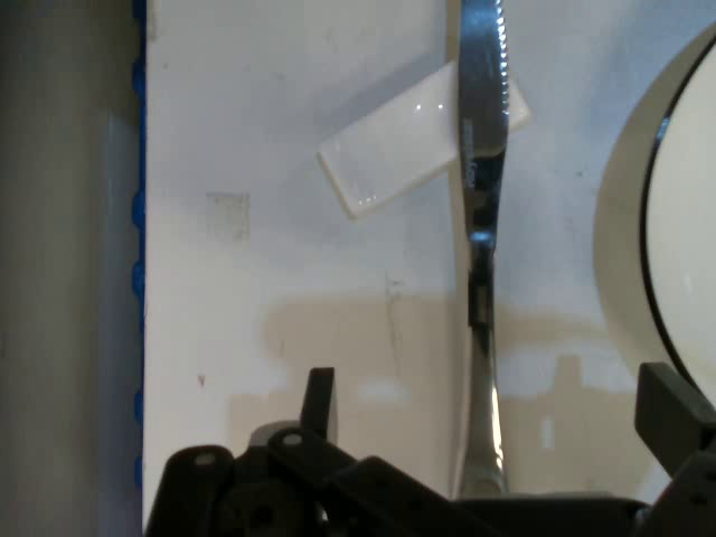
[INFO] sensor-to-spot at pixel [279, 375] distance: 27.8 cm
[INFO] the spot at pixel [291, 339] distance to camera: 27.6 cm
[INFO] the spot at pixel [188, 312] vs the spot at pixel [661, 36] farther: the spot at pixel [188, 312]
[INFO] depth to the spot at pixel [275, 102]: 27.5 cm
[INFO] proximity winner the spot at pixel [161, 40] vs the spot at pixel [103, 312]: the spot at pixel [161, 40]
